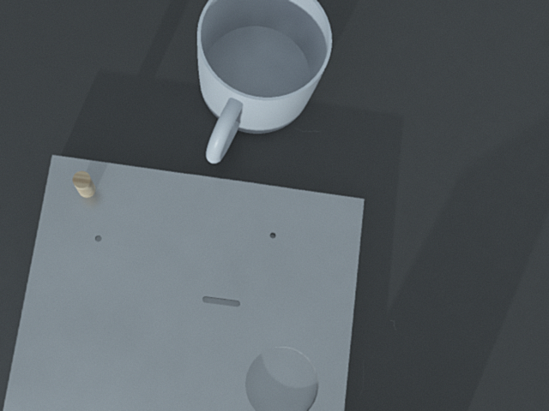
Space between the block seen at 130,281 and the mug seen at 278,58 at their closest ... 1.1 centimeters
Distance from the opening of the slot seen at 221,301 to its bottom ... 0.5 centimeters
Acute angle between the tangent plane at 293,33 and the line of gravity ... 3°
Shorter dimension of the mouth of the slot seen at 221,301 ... 0.4 centimeters
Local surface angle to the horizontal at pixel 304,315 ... 0°
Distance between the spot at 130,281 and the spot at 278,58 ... 19.0 centimeters
